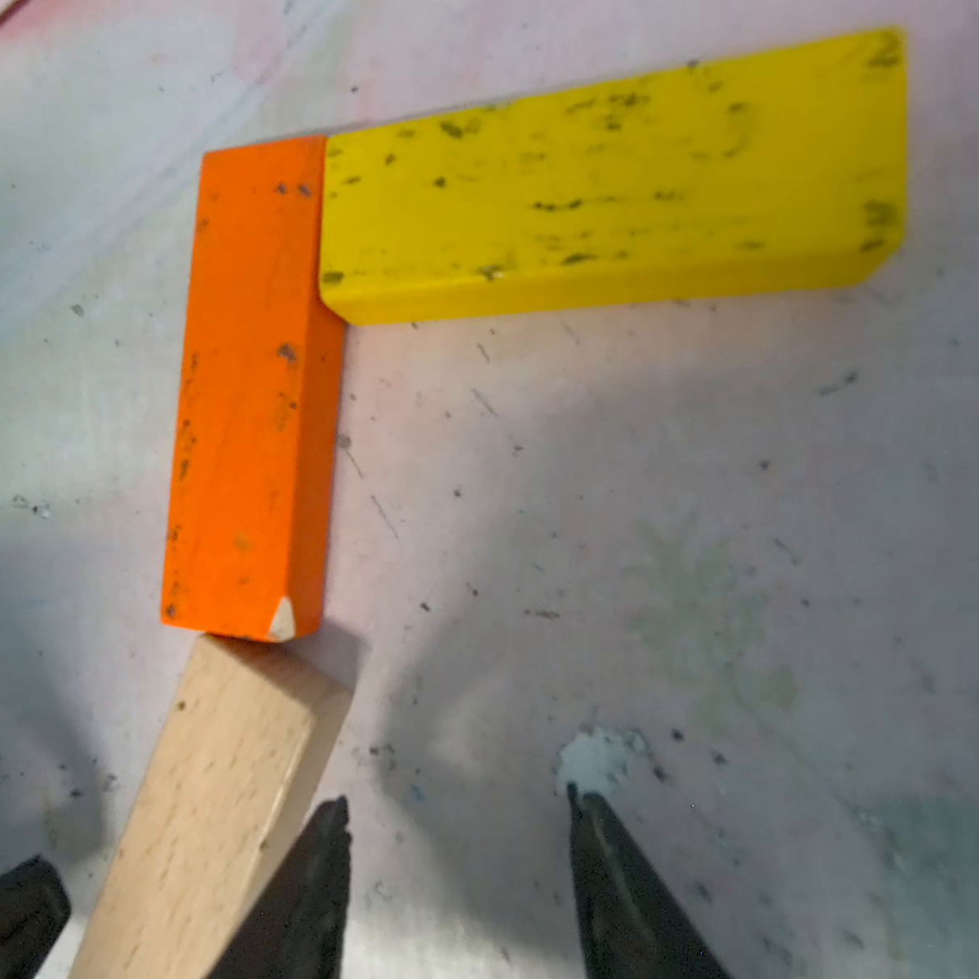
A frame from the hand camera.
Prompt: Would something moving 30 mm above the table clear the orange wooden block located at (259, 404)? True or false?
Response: true

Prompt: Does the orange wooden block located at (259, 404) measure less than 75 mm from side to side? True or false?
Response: true

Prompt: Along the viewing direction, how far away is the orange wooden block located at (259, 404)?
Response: 103 mm

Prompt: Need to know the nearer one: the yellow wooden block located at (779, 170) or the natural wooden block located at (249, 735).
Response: the yellow wooden block

